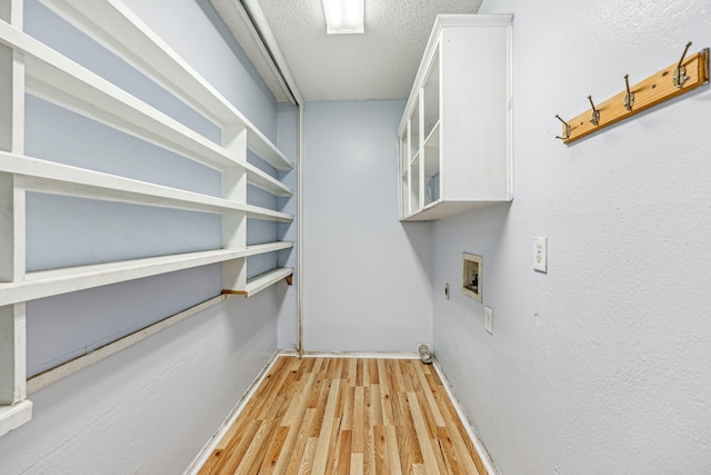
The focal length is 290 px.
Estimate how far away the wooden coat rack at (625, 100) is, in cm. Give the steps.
Opposite edges: (556, 137), (710, 59)
True span: about 38.0 cm
Apparent span = sqrt((710 - 556)^2 + (137 - 59)^2) = 173 px
Depth = focal length * true span / apparent span = 290 * 38.0 / 173 = 63.7 cm
